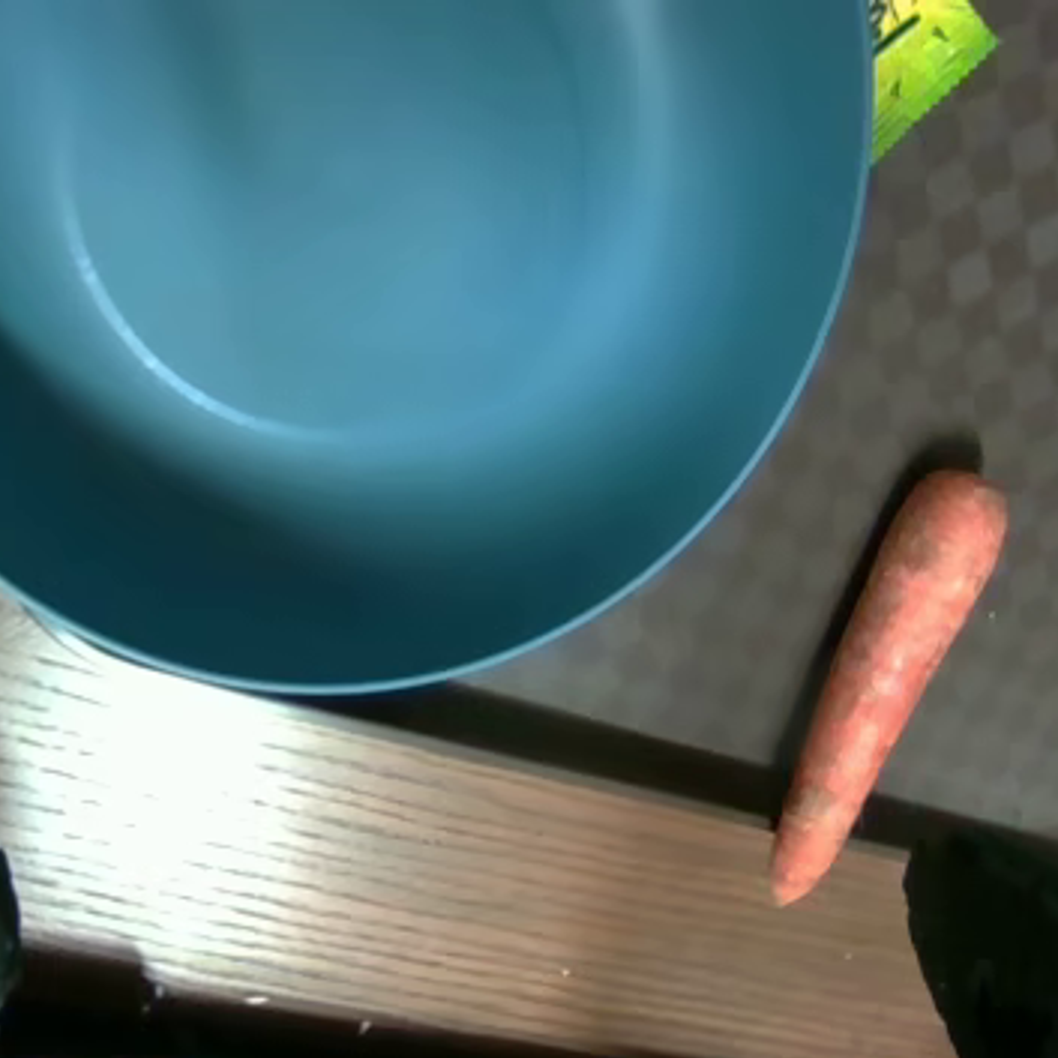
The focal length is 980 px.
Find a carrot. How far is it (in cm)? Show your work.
Location: (936, 555)
Opposite edges: (771, 866), (980, 478)
Apparent size = √((980 − 771)² + (866 − 478)²) = 441 px
True size ≈ 12.6 cm
Depth = focal length × true size / apparent size = 980 × 12.6 / 441 = 28.0 cm
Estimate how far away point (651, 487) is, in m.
0.225
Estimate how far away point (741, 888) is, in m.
0.324
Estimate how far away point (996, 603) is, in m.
0.302
